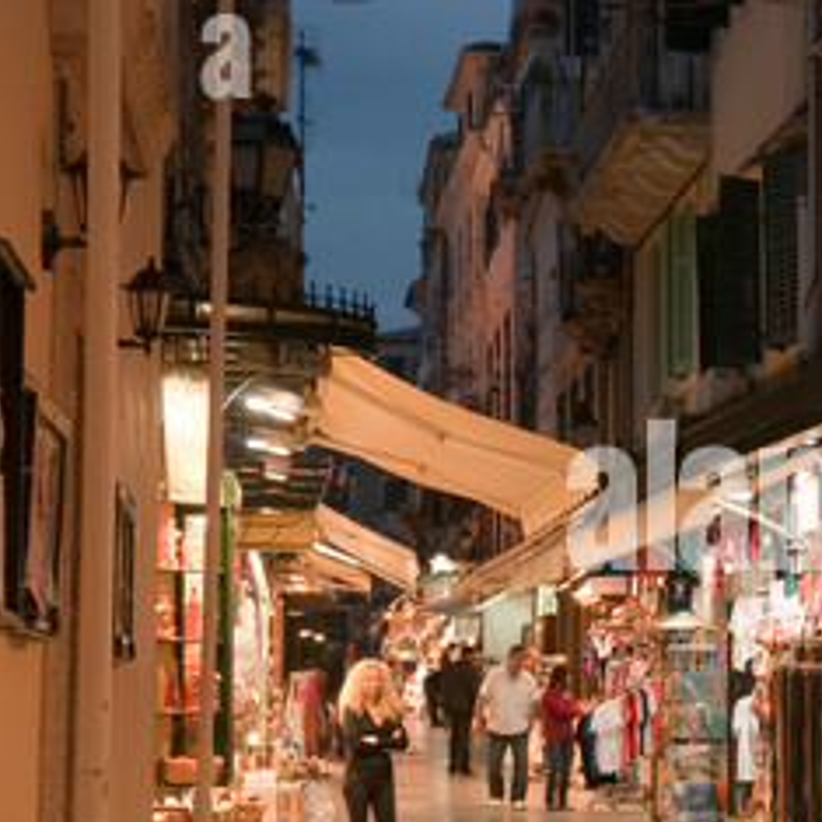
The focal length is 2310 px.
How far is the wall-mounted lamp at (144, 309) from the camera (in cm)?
843.8
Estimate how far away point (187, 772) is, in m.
13.859
